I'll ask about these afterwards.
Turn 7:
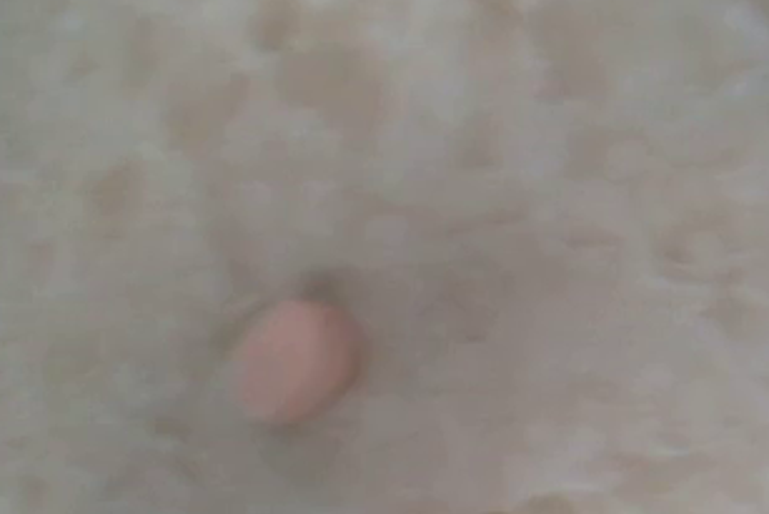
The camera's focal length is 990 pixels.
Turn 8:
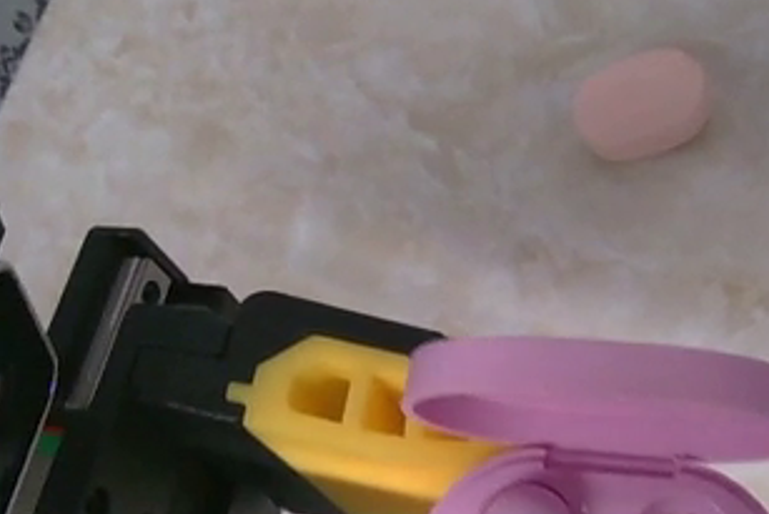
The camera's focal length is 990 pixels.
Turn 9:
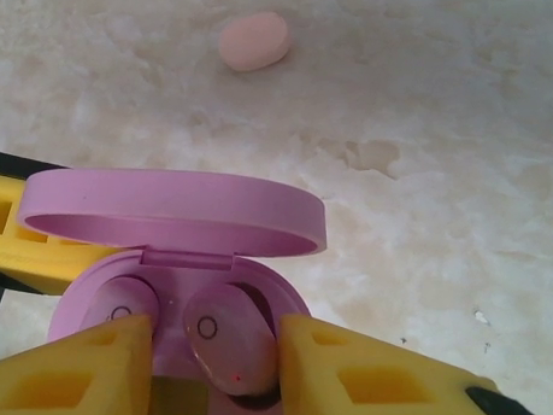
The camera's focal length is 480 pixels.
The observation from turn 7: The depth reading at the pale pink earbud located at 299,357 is 39.7 cm.
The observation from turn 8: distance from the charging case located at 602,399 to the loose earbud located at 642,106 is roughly 32.0 cm
